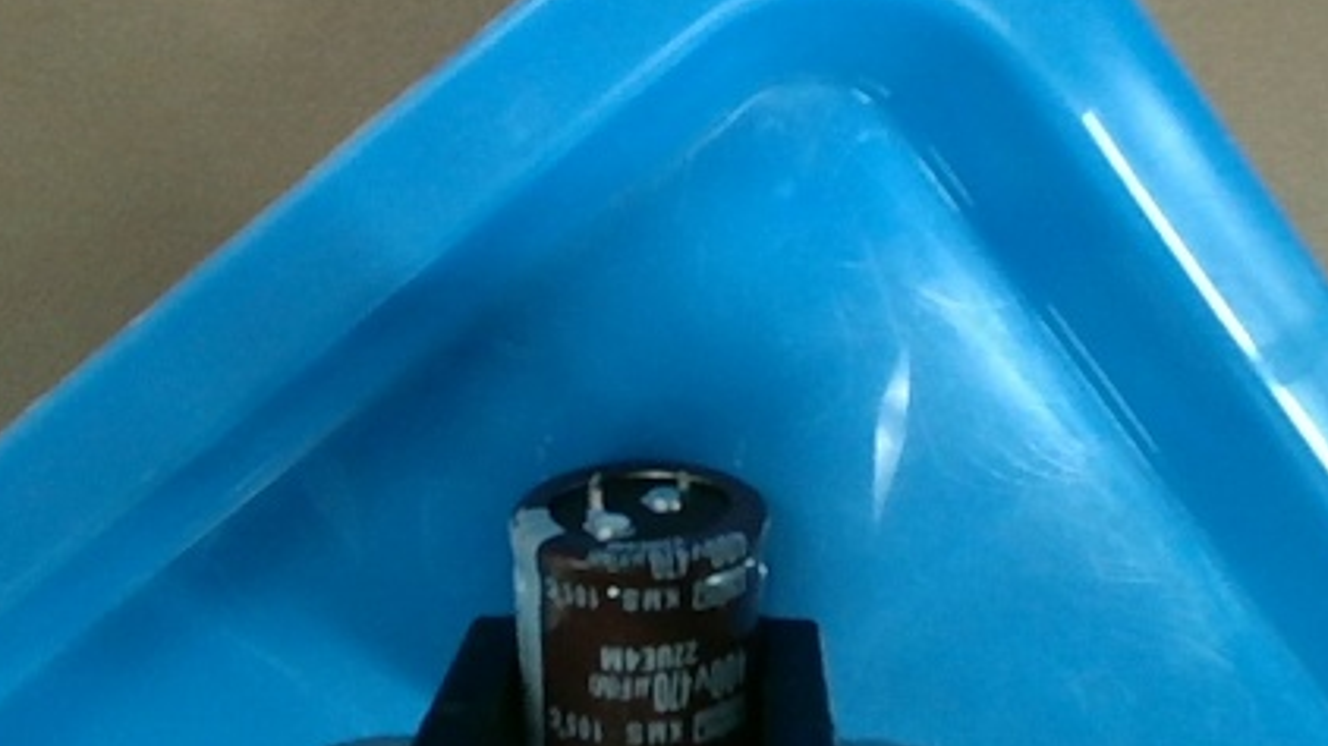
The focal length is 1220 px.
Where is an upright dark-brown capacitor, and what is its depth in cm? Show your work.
Location: (637, 716)
Edges: (523, 690), (756, 690)
Span in pixels = 756 - 523 = 233 px
Physical span ~ 2.7 cm
Distance = focal length * physical span / span in pixels = 1220 * 2.7 / 233 = 14.1 cm
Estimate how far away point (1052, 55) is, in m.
0.121
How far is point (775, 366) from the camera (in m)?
0.156
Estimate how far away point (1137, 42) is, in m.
0.121
